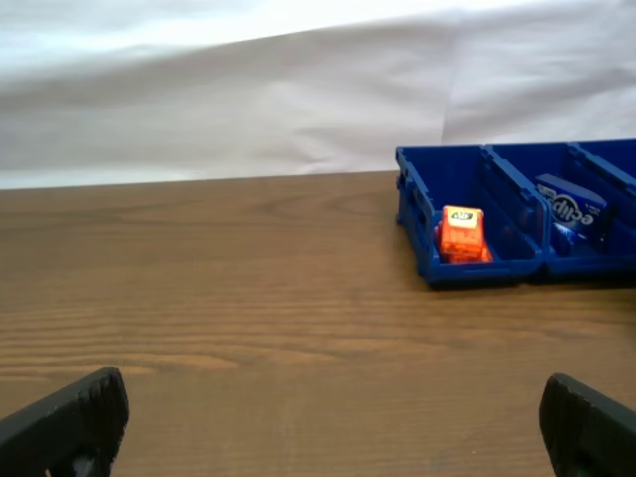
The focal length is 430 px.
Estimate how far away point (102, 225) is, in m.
0.504
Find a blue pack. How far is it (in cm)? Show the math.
Location: (579, 206)
Edge pixels: (534, 182), (605, 226)
Apparent size = sqrt((605 - 534)^2 + (226 - 182)^2) = 84 px
Actual size: about 8.0 cm
Depth = focal length * actual size / apparent size = 430 * 8.0 / 84 = 41.0 cm
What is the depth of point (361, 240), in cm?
46.7
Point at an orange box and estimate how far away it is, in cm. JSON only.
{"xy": [461, 225], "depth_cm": 39.2}
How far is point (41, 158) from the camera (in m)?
0.583
